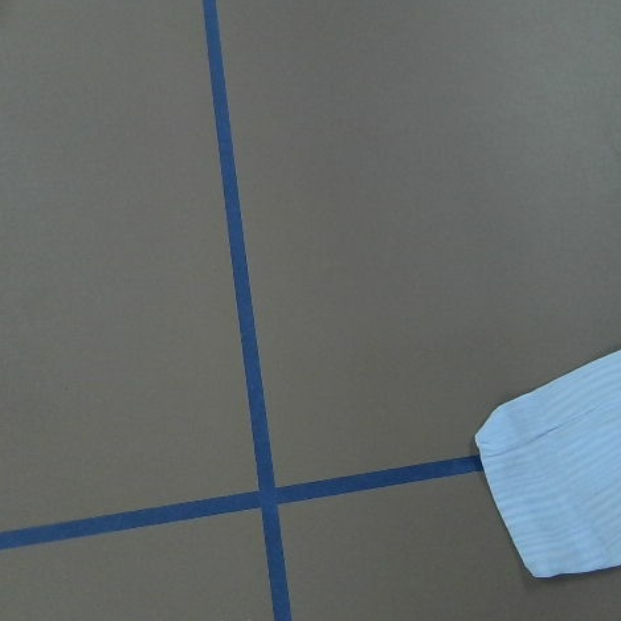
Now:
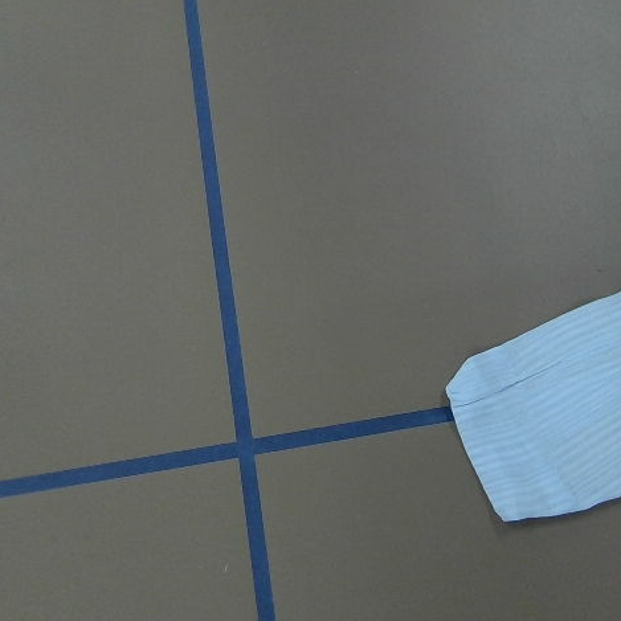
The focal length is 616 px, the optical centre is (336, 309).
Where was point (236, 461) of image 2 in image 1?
[258, 511]
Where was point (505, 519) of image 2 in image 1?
[536, 575]
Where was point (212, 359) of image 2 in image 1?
[234, 404]
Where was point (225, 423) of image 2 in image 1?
[247, 470]
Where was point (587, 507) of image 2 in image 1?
[620, 563]
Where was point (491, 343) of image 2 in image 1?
[522, 389]
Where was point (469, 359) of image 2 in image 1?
[499, 406]
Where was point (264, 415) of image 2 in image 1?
[287, 462]
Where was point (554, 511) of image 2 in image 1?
[586, 567]
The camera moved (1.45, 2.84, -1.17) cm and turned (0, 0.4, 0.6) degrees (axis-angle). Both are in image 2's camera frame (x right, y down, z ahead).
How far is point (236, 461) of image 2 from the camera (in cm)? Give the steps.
Match in image 1: (258, 511)
Lens distortion: small
Corrected for the turn = (258, 511) rotated by (0, -0.4, -0.6) degrees = (256, 512)
Shift in y = 512 - 461 = 51 px
Pixels from centre = 512 - 309 = 203 px
Depth = (focal length × move down - pixels from centre × move ahead) / shift = (616 × 2.84 - 203 × (-1.17)) / 51 = (1749.44 - (-237.51)) / 51 = 1986.95 / 51 = 39.0 cm
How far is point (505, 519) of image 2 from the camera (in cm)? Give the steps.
Match in image 1: (536, 575)
Lens distortion: small
Corrected for the turn = (536, 575) rotated by (0, -0.4, -0.6) degrees = (534, 572)
Shift in y = 572 - 519 = 53 px
Pixels from centre = 572 - 309 = 263 px
Depth = (focal length × move down - pixels from centre × move ahead) / shift = (616 × 2.84 - 263 × (-1.17)) / 53 = (1749.44 - (-307.71)) / 53 = 2057.15 / 53 = 38.8 cm
